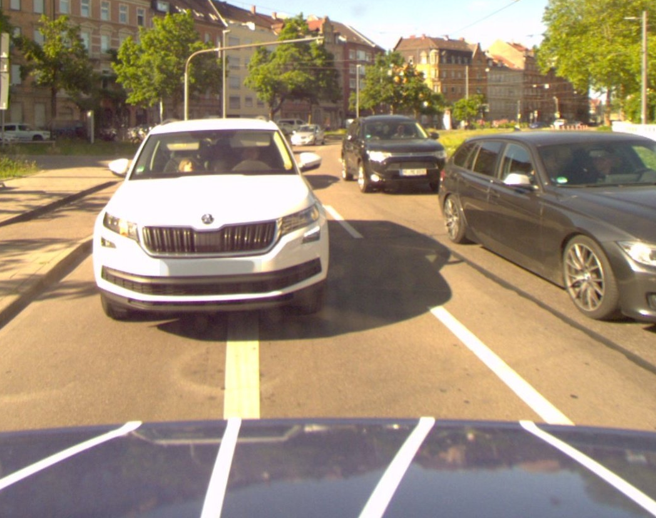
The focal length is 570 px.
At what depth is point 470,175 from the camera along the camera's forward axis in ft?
23.3

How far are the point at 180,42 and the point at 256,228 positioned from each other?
4290 centimetres

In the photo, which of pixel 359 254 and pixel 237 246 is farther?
pixel 359 254

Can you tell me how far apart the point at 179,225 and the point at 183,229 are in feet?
0.27

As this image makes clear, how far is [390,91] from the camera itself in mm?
75413

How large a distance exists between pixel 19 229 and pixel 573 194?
332 inches

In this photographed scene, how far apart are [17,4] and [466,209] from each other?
53.7 m

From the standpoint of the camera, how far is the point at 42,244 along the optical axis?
776cm

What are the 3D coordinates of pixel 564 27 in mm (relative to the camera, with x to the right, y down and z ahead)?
(23512, -23324, 58360)

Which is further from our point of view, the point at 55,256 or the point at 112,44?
the point at 112,44

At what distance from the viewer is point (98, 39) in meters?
53.9

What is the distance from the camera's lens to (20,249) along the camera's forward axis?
734 centimetres

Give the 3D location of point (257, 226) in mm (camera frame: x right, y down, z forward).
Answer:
(-536, -240, 4213)

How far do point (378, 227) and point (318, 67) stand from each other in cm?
5306

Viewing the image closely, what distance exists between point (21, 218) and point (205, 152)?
20.9 feet

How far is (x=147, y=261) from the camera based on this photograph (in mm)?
3903

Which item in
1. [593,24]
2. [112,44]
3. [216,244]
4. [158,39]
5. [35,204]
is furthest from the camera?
[593,24]

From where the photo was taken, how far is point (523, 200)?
219 inches

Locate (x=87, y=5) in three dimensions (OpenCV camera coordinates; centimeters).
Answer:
(-2687, -2776, 5653)

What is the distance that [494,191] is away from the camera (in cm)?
644

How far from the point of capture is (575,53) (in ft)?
182

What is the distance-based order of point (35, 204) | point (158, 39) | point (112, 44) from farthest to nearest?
point (112, 44), point (158, 39), point (35, 204)

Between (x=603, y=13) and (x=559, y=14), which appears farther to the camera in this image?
(x=559, y=14)
